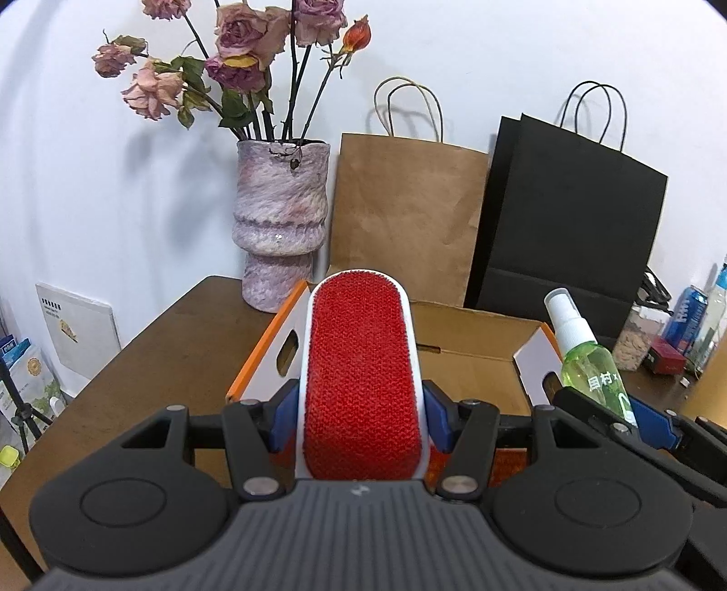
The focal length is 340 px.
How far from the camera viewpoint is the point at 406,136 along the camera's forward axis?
0.45 m

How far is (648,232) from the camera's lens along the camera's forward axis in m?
0.34

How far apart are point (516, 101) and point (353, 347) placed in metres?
0.46

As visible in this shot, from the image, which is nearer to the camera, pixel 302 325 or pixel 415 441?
pixel 415 441

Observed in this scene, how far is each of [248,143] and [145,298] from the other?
48.8cm

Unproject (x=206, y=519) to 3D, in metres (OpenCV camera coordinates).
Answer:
(-0.027, 0.038, 0.046)

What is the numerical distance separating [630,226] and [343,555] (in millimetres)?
495

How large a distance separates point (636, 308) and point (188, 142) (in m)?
0.78

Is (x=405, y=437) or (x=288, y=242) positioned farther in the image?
(x=288, y=242)

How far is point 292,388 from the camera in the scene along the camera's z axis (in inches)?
5.11

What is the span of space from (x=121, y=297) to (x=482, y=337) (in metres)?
0.77

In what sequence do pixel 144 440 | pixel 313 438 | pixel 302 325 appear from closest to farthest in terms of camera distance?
1. pixel 144 440
2. pixel 313 438
3. pixel 302 325

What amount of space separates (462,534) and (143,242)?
732 mm

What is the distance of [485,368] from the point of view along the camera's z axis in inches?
16.54

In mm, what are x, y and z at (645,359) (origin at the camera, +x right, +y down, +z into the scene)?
(527, 105, 460)

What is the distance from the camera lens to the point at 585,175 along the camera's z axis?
336 millimetres

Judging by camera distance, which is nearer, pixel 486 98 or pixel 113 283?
pixel 486 98

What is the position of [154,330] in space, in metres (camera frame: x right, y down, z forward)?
(-0.280, 0.036, 0.395)

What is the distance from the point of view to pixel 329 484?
0.06 m

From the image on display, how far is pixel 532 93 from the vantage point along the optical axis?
383 mm

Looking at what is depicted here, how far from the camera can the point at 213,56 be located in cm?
24.5

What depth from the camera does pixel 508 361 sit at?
439mm

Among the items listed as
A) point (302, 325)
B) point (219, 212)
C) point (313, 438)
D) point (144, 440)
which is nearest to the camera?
point (144, 440)
